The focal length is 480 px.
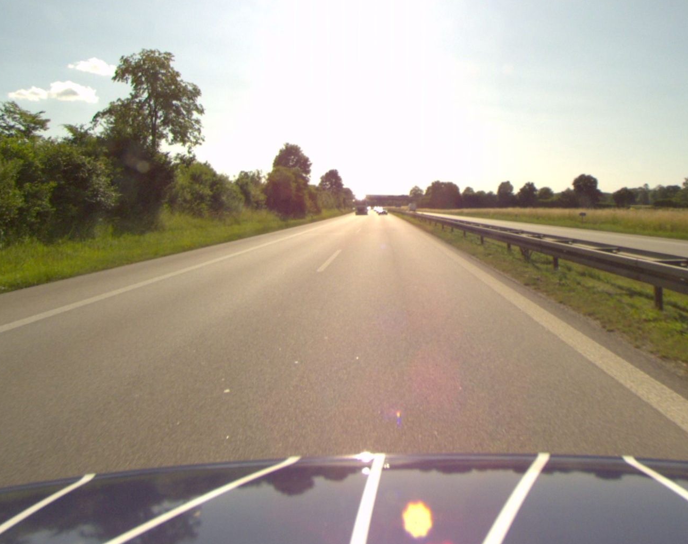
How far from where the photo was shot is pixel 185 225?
2984 cm

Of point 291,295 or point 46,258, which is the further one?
point 46,258

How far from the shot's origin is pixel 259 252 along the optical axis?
1889cm

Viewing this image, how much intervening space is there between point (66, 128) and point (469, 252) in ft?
90.0

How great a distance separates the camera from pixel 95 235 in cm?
2089

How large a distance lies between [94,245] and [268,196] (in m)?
38.4

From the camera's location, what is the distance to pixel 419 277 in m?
10.9

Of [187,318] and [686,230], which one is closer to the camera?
[187,318]

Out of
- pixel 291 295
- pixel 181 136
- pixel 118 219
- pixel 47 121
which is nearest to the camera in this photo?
pixel 291 295

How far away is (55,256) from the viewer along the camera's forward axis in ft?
57.1

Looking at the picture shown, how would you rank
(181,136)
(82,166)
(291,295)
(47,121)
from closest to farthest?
(291,295) → (82,166) → (47,121) → (181,136)

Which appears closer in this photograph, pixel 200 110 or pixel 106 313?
pixel 106 313

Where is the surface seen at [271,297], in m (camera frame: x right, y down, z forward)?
(-1.34, 0.44, 9.38)

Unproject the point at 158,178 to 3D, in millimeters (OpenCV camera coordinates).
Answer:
(-10315, -5369, 27526)

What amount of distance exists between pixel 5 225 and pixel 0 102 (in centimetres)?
1144

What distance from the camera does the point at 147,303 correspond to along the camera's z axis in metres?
9.42

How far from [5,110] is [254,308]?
23.8 meters

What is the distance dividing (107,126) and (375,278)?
29517 mm

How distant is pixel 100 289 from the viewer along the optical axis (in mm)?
11312

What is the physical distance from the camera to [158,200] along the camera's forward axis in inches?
1114

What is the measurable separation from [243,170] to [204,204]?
38.0 m

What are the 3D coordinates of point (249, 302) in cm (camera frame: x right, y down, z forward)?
(-169, 50, 912)

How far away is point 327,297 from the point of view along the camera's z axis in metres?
9.11
